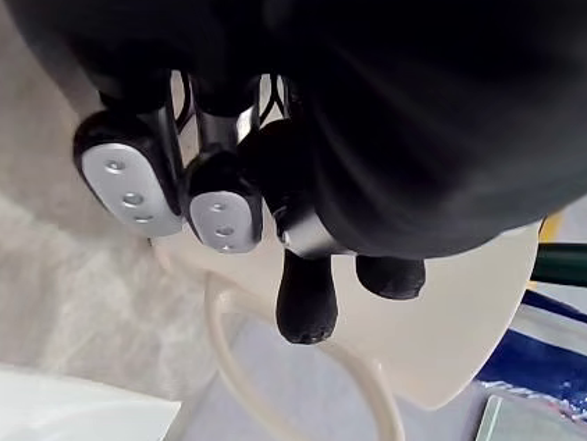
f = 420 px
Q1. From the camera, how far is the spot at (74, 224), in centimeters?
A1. 13.4 centimeters

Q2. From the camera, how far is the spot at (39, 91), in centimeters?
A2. 10.0 centimeters

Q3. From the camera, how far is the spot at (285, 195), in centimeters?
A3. 9.7 centimeters

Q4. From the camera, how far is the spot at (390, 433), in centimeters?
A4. 15.8 centimeters

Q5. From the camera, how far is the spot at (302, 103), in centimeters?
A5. 8.0 centimeters

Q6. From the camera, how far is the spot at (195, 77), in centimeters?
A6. 9.0 centimeters

